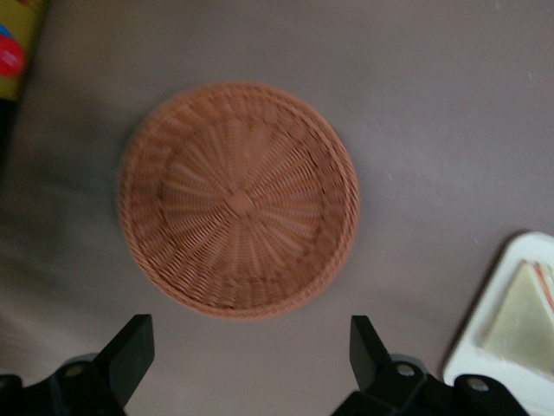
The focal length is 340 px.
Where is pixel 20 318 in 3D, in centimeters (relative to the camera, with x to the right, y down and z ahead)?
(-39.7, 16.2, 51.2)

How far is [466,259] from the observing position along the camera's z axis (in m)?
0.47

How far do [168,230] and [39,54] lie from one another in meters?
0.28

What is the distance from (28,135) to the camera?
45.1cm

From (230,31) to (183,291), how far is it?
33.5cm

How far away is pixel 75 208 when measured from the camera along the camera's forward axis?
471mm

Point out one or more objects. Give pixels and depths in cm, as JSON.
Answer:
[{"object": "tray", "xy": [472, 347], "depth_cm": 48.9}, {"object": "sandwich", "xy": [519, 313], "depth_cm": 46.9}]

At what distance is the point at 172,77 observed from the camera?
42.8cm

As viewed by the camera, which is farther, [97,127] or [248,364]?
[248,364]

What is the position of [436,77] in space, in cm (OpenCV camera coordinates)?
(19.7, -16.9, 41.8)

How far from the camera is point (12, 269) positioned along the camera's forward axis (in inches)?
19.46

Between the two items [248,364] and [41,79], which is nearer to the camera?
[41,79]

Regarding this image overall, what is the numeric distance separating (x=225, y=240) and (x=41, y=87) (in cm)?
31.2

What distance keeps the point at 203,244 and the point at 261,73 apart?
0.784 ft

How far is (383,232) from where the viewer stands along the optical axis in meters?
0.46

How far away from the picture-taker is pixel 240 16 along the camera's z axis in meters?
0.41

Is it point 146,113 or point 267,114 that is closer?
point 267,114

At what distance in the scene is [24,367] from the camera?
53.0 centimetres
